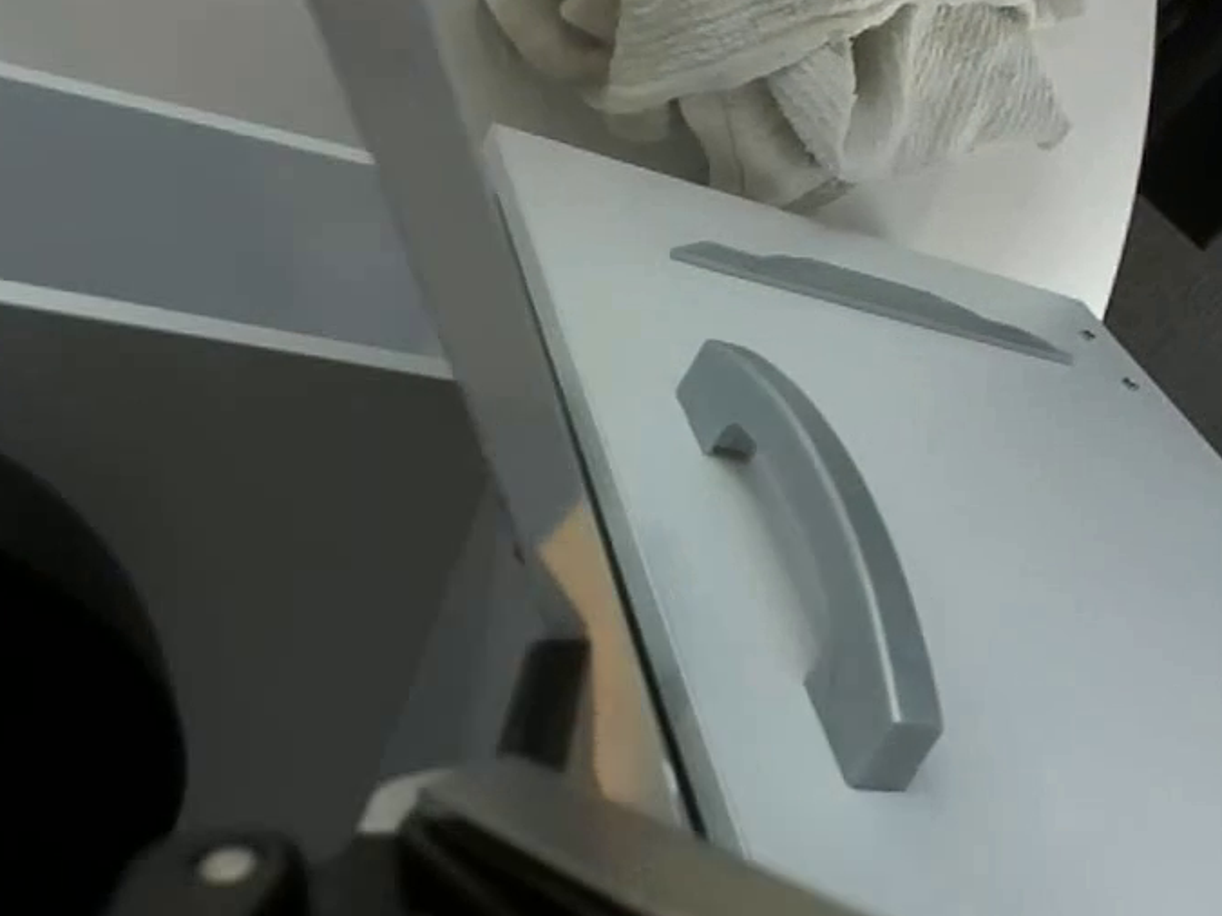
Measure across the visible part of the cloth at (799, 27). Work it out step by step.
True size ≈ 19.6 cm
Opposite edges: (502, 27), (1032, 27)
Size in the image = 1032 − 502 = 530 px
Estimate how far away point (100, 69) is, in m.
0.433
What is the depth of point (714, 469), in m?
0.322
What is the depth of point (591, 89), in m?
0.460
